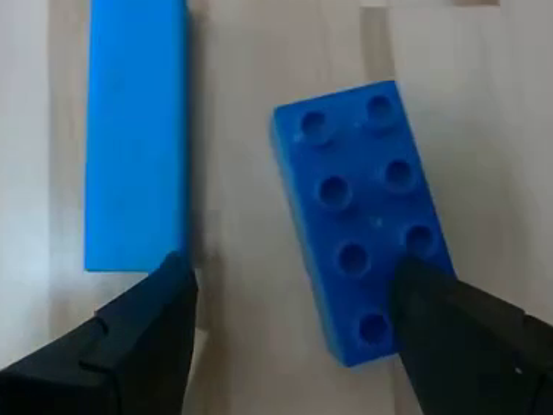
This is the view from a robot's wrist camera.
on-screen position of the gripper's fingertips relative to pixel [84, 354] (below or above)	above
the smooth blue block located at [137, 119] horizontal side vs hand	left
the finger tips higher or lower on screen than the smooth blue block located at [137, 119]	lower
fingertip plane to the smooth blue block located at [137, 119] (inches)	0.8
